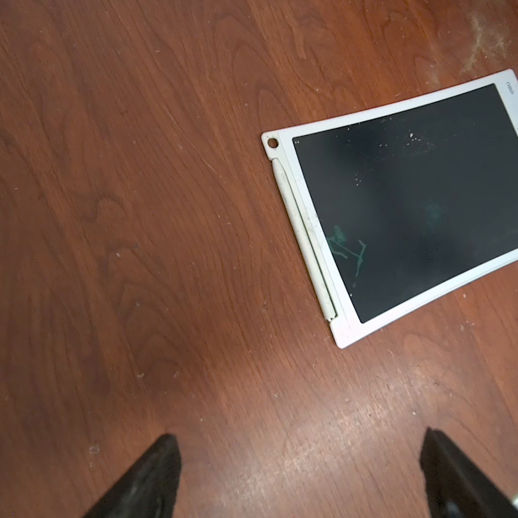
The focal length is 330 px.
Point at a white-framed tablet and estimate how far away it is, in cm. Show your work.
Pixel: (422, 189)
Edges: (381, 106), (460, 286)
Apparent span = √((460 - 381)² + (286 - 106)²) = 197 px
Physical span ≈ 15.2 cm
Depth = focal length × physical span / apparent span = 330 × 15.2 / 197 = 25.5 cm
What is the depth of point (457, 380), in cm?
24.8
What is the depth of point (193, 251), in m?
0.223
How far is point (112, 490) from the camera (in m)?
0.072
